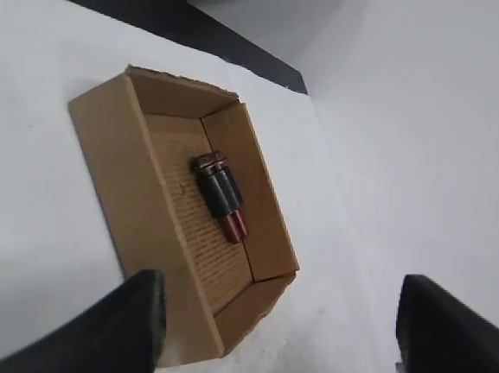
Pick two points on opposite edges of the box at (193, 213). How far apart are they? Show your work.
Actual size ~ 16.3 cm
Opposite edges: (144, 68), (237, 344)
Size in pixels = sqrt((237 - 144)**2 + (344 - 68)**2) = 291 px
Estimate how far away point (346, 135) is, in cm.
81.1
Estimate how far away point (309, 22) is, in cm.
81.3
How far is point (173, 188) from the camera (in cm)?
29.5
